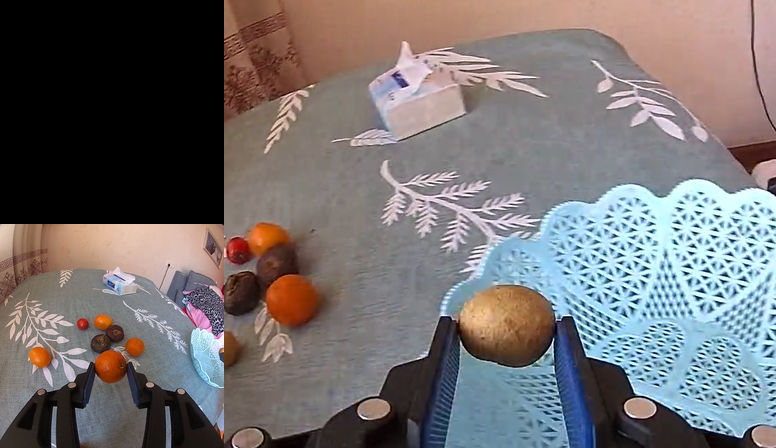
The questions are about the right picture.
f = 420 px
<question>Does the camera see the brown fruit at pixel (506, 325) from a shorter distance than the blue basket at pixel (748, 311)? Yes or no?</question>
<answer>yes</answer>
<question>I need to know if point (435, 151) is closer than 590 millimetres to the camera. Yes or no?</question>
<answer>yes</answer>
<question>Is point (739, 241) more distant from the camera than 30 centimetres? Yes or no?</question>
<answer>no</answer>
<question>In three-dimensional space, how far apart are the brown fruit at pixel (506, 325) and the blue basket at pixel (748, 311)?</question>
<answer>161 millimetres</answer>
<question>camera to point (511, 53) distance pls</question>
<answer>601 millimetres</answer>
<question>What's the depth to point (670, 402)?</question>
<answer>181 millimetres</answer>
